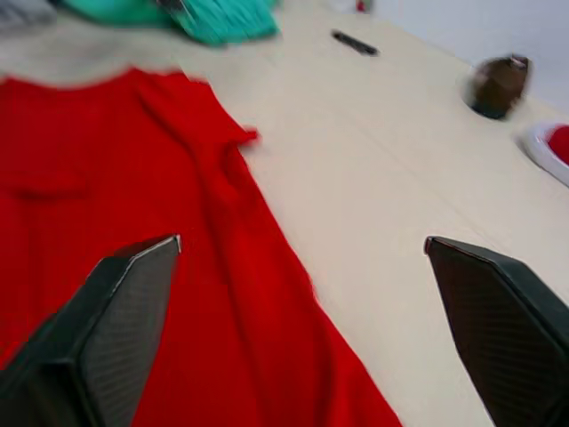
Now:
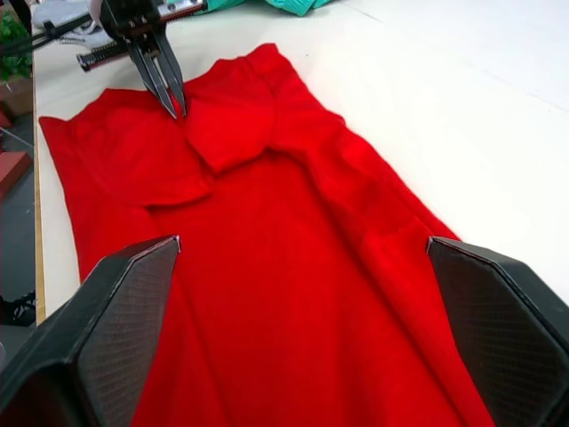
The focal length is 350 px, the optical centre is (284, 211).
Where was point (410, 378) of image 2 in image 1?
[235, 339]
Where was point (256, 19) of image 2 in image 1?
[169, 42]
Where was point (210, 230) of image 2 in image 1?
[84, 217]
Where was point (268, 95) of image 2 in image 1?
[164, 110]
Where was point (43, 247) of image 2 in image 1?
out of view
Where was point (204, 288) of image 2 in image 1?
[69, 264]
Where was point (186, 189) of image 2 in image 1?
[68, 179]
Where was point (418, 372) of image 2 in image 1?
[242, 335]
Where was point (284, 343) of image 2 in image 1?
hidden
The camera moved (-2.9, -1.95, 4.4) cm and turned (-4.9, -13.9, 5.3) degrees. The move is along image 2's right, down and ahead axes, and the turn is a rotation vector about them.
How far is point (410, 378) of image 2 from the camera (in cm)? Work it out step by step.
Same point in image 1: (235, 339)
Lens distortion: small
Corrected for the turn = (235, 339) rotated by (4.9, 13.9, -5.3) degrees = (331, 306)
Disparity in x = 331 - 410 = -79 px
Pixels from centre = 331 - 284 = 47 px
Depth = (focal length * move right - pixels from centre * move ahead) / disparity = (350 * (-2.9) - 47 * 4.4) / (-79) = (-1015 - 206.8) / (-79) = -1221.8 / (-79) = 15.5 cm
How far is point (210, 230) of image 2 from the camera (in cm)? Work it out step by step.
Same point in image 1: (84, 217)
Lens distortion: small
Corrected for the turn = (84, 217) rotated by (4.9, 13.9, -5.3) degrees = (184, 201)
Disparity in y = 201 - 230 = -29 px
Pixels from centre = 201 - 211 = -10 px
Depth = (focal length * move down - pixels from centre * move ahead) / disparity = (350 * (-1.95) - (-10) * 4.4) / (-29) = (-682.5 - (-44)) / (-29) = -638.5 / (-29) = 22.0 cm
